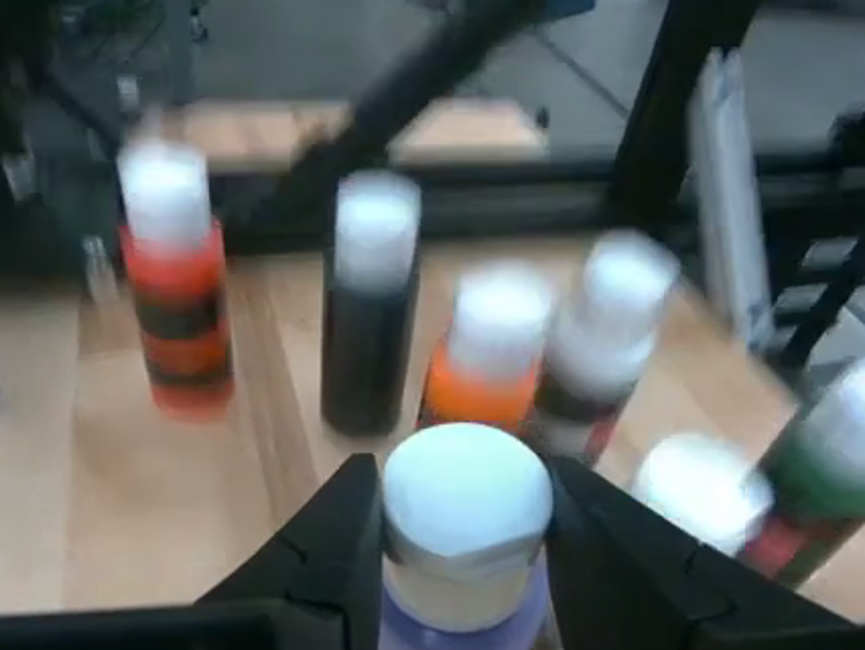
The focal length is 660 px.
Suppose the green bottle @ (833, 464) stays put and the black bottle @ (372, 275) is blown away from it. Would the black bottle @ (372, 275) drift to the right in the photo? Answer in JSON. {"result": "no"}
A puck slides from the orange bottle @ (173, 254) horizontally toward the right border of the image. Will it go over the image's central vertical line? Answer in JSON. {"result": "yes"}
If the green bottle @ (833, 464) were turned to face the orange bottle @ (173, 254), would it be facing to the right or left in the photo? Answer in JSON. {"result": "left"}
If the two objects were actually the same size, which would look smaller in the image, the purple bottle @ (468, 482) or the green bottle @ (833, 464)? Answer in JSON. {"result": "the green bottle"}
